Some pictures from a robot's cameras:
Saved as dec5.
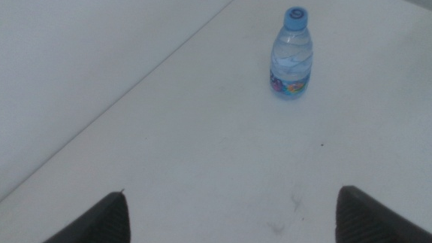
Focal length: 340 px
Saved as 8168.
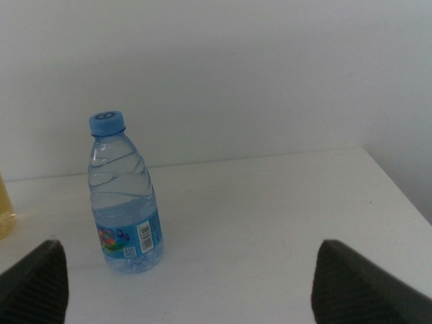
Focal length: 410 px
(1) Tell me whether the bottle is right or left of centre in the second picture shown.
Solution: Left.
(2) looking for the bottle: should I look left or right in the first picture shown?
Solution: Right.
